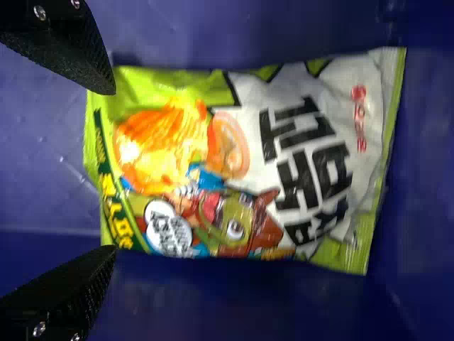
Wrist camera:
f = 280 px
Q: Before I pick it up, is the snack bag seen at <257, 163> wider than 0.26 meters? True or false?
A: False.
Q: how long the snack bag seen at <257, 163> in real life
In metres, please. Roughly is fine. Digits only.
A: 0.23
